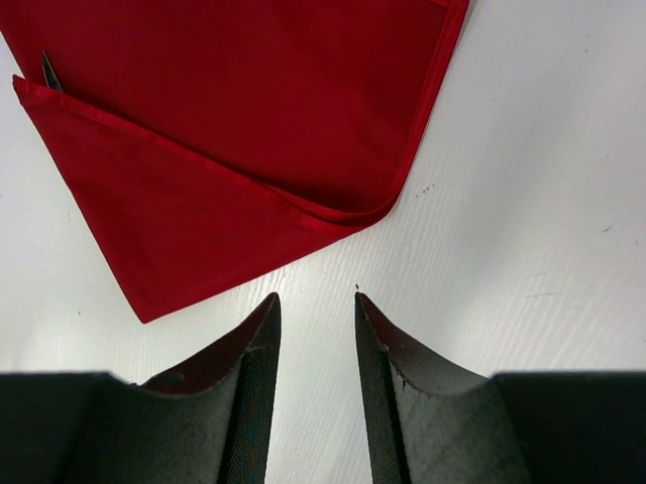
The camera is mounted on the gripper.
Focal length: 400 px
Compare the point at (419, 166) with the point at (235, 173): which one is closer to the camera?
The point at (419, 166).

Could you estimate how far the point at (470, 352) is from the camera?
27.0 centimeters.

Please give distance of the point at (234, 210) from the point at (375, 78).
13.7 centimeters.

